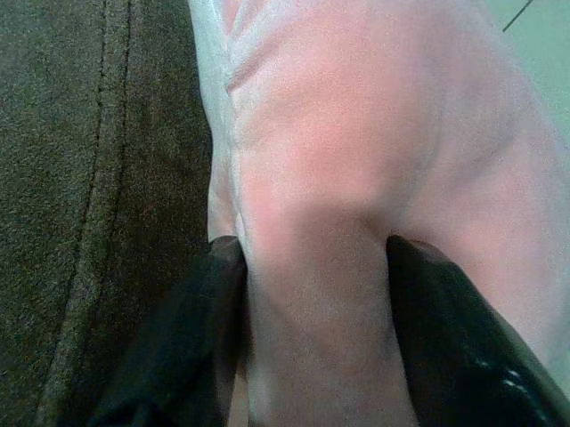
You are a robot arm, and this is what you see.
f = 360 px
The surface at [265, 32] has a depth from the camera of nine centimetres.
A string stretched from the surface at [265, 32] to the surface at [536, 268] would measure ten centimetres.
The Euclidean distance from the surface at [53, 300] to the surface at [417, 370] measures nine centimetres.
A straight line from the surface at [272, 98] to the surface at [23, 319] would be eight centimetres long.
